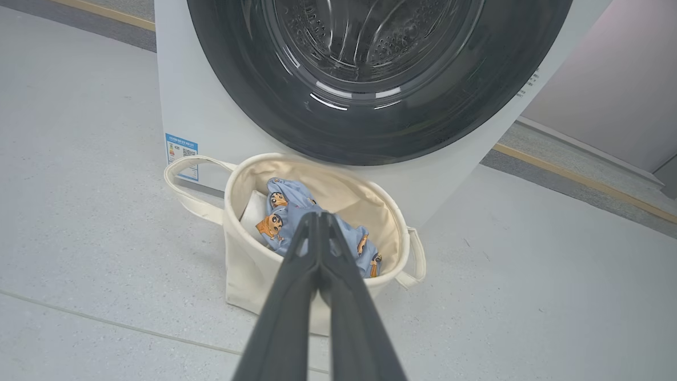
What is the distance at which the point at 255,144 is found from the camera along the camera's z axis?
1.813 ft

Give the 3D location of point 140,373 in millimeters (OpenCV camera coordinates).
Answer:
(-297, 276, 394)

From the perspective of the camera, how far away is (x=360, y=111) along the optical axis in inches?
18.79

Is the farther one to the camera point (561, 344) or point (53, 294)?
point (561, 344)

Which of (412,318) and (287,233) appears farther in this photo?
(412,318)

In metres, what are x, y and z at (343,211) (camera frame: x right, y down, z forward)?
(0.009, 0.046, 0.597)

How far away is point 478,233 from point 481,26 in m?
0.714

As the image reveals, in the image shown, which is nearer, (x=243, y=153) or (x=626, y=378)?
(x=243, y=153)

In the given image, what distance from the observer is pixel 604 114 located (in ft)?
4.577

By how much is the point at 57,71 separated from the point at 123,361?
0.974 meters

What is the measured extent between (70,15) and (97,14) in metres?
0.125

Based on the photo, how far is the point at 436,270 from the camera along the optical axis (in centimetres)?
74.6

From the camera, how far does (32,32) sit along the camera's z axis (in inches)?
36.37

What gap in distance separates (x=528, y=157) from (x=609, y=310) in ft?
2.140

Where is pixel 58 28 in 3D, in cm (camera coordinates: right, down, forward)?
(-111.2, -64.6, 100.1)

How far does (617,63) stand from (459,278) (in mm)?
1321

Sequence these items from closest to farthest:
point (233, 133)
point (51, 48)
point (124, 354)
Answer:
point (124, 354), point (233, 133), point (51, 48)

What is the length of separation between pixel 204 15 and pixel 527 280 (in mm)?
1025

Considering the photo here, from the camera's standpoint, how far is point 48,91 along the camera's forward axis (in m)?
0.755

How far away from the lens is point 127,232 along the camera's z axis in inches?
21.22

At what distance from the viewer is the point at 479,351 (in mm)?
618

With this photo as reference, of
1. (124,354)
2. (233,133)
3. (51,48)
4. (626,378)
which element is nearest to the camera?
(124,354)

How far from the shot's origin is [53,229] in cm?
49.3
